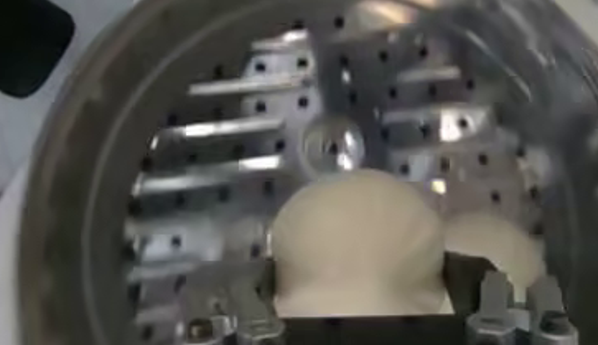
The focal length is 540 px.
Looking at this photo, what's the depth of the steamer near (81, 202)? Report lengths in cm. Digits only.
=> 28.9
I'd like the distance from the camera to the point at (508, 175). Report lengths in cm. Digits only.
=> 31.6
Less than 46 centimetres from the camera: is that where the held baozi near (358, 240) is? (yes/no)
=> yes
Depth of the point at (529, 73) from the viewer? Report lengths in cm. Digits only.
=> 28.8
